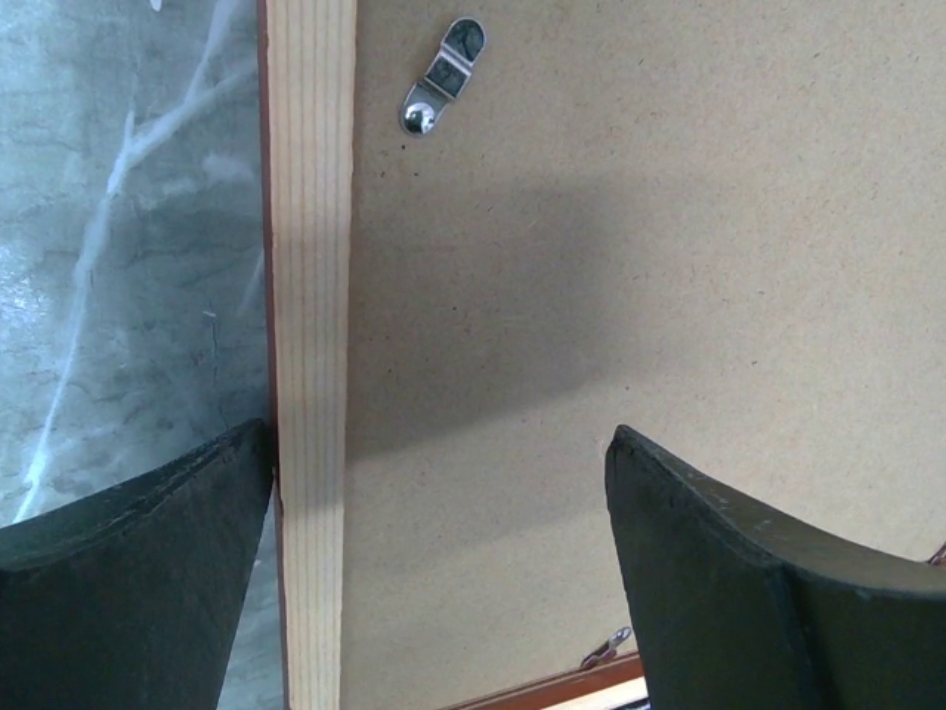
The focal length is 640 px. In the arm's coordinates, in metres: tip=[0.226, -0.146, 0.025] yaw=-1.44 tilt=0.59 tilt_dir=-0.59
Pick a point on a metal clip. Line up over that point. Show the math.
Metal clip: at (442, 82)
Going straight down, the gripper lands at: (417, 403)
Offset right in the picture ≈ 0.006 m
Offset up in the picture ≈ 0.075 m
Picture right, in the arm's axes = (cos(yaw), sin(yaw)) = (cos(-1.44), sin(-1.44)) = (0.130, -0.991)
Picture up, in the arm's axes = (-sin(yaw), cos(yaw)) = (0.991, 0.130)
Move = offset right × picture right + offset up × picture up = 0.006 × (0.130, -0.991) + 0.075 × (0.991, 0.130) = (0.075, 0.004) m
Goal = tip + move = (0.226, -0.146) + (0.075, 0.004) = (0.301, -0.142) m
Distance to move = √(0.075² + 0.004²) = 0.075 m
Lined up to begin with (within 0.02 m)? 0.075 ≥ 0.02, so no
